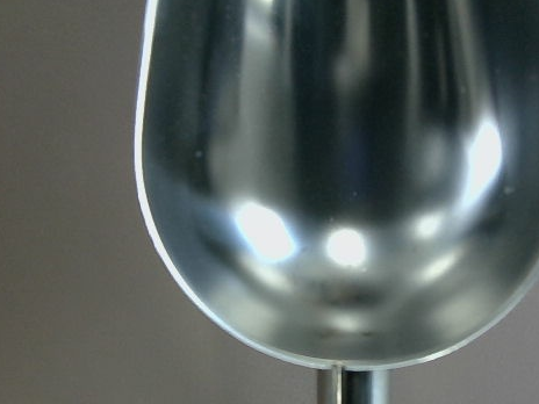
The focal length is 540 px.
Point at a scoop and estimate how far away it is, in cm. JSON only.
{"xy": [356, 158], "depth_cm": 13.5}
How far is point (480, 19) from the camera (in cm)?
13.2
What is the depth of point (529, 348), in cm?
29.4
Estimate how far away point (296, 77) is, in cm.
13.2
